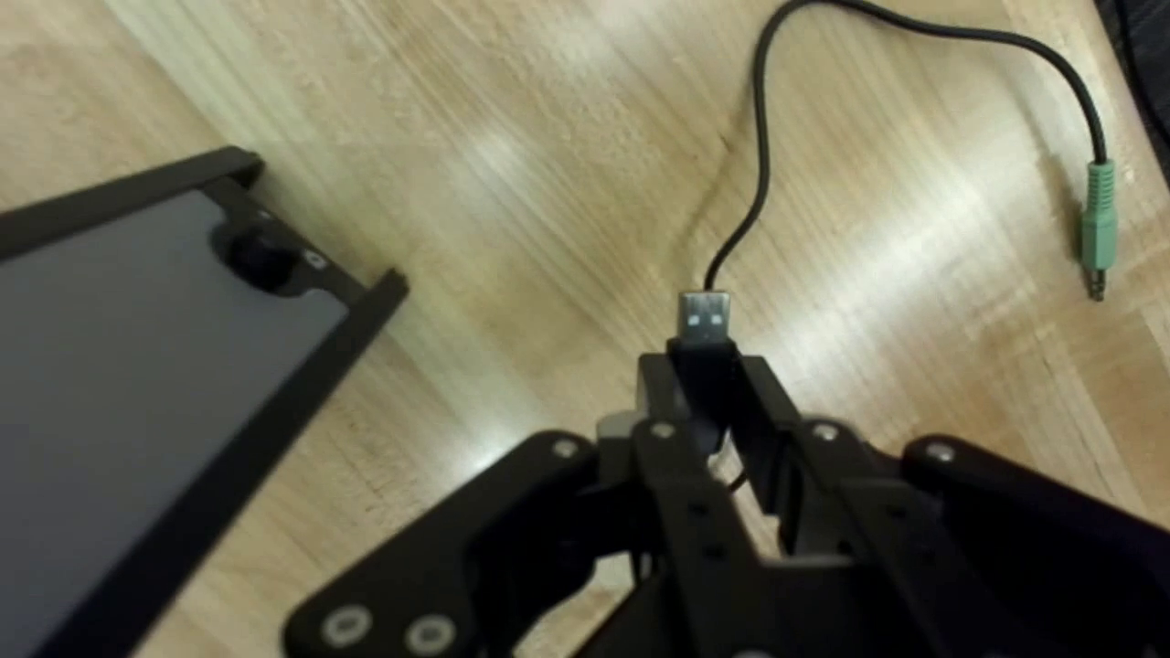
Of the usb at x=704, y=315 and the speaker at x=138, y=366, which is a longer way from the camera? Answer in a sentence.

Checking the usb at x=704, y=315 against the speaker at x=138, y=366, the farther from the camera turns out to be the usb.

